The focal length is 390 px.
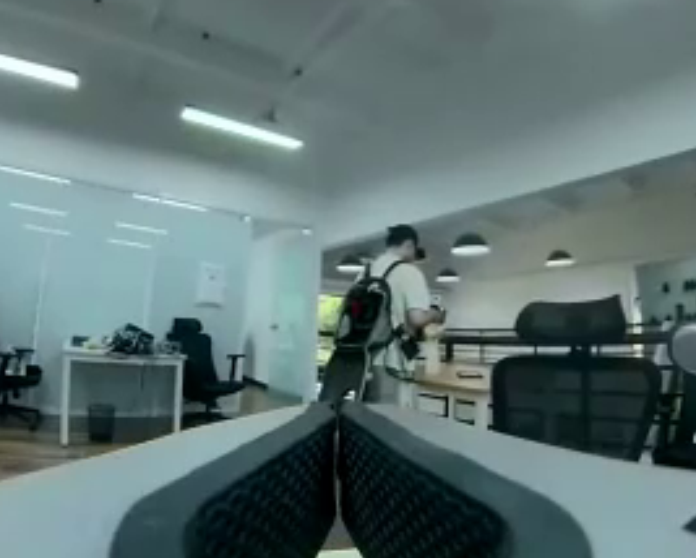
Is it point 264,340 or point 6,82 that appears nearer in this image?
point 6,82

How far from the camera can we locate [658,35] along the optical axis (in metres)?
2.085

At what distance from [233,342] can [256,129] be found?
2.372m

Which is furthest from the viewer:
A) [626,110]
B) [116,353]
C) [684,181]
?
[684,181]

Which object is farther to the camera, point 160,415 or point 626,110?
point 160,415

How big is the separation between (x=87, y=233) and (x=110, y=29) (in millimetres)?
1997

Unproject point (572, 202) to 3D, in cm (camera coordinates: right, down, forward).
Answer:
(350.3, -110.2, 564.7)

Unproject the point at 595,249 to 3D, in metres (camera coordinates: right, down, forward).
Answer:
(4.191, -0.394, 6.139)

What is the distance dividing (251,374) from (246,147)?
11.512 ft

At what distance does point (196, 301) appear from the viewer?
415.7 cm

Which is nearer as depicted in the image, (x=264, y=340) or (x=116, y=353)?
(x=116, y=353)

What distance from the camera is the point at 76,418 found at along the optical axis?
10.479 feet

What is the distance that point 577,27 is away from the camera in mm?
2550

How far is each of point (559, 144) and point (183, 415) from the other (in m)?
4.176

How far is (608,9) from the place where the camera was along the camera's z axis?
7.628 feet

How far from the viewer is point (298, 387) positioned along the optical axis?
525.1cm

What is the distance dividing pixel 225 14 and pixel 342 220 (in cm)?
276.7

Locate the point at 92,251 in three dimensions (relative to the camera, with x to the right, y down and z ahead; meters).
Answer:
(-2.556, -0.205, 3.515)

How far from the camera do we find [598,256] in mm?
6076

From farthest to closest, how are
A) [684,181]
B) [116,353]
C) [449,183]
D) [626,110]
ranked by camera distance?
[684,181] → [449,183] → [116,353] → [626,110]

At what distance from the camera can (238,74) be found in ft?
11.378

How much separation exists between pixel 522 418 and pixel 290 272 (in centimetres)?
458.0

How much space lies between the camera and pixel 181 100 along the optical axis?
408.0 centimetres
